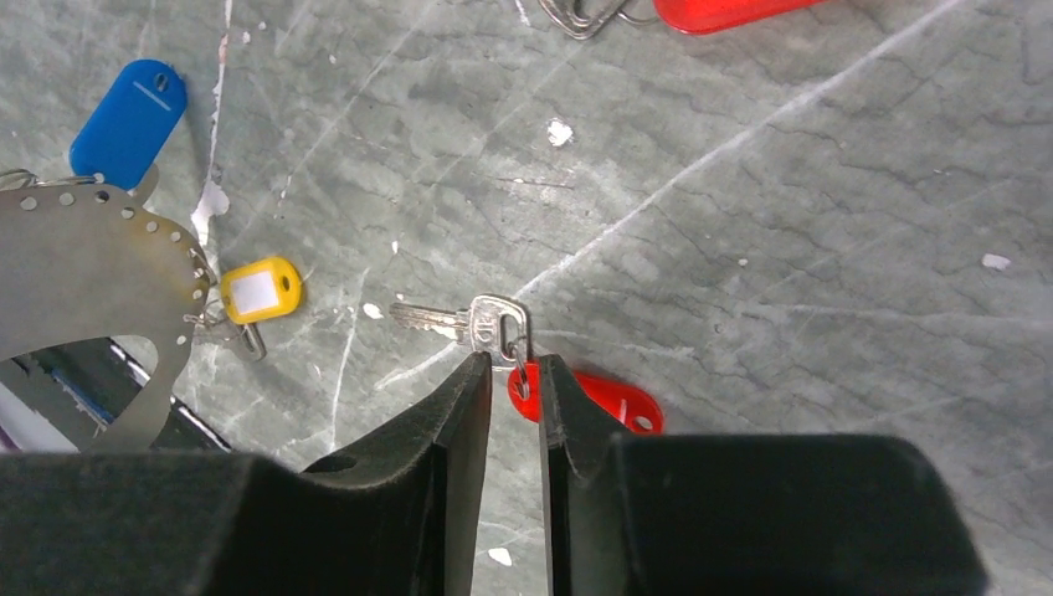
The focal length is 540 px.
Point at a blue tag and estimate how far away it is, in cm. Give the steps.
Position in the image: (122, 137)
Edge pixels: (99, 173), (169, 67)
Size in the image = sqrt((169 - 99)**2 + (173 - 67)**2) = 127 px
Real size ~ 4.4 cm
Depth = focal length * real size / size in the image = 540 * 4.4 / 127 = 18.7 cm
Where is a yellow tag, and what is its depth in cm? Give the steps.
Position in the image: (261, 291)
Edge pixels: (252, 264), (270, 317)
Size in the image = sqrt((270 - 252)**2 + (317 - 264)**2) = 56 px
Real size ~ 2.1 cm
Depth = focal length * real size / size in the image = 540 * 2.1 / 56 = 20.2 cm
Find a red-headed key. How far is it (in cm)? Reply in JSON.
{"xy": [626, 402], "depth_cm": 15.3}
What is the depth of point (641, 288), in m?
0.143
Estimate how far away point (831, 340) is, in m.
0.127
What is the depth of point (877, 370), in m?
0.126
